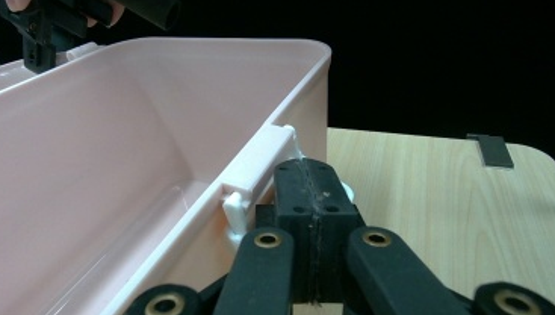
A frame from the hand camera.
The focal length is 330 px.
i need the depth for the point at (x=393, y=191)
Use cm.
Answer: 26.4 cm
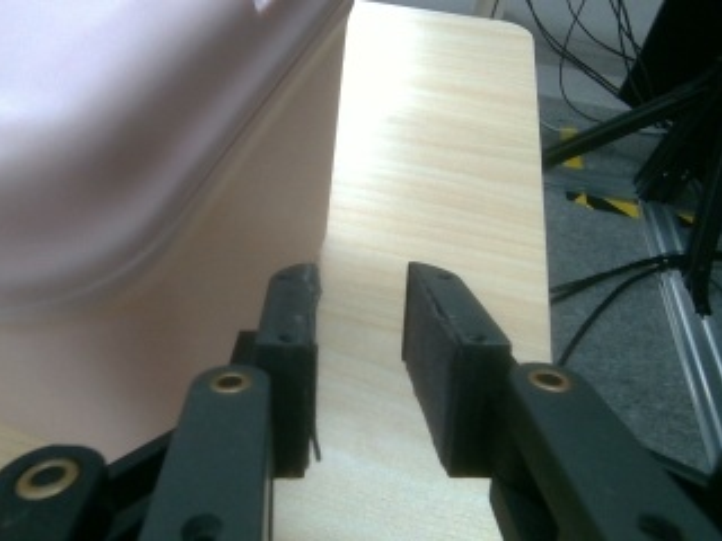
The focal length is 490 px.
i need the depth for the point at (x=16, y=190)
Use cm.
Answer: 7.4 cm
